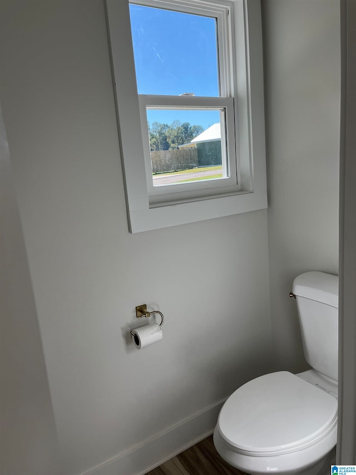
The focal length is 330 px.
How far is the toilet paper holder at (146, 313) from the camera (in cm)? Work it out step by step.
Edges: (135, 308), (164, 320)
True span ≈ 13.5 cm
Span in pixels = sqrt((164 - 135)^2 + (320 - 308)^2) = 31 px
Distance from the camera = focal length * true span / span in pixels = 330 * 13.5 / 31 = 143.7 cm
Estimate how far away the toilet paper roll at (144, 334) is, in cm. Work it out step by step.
Edges: (132, 340), (162, 330)
True span ≈ 12.9 cm
Span in pixels = sqrt((162 - 132)^2 + (340 - 330)^2) = 32 px
Distance from the camera = focal length * true span / span in pixels = 330 * 12.9 / 32 = 133.0 cm
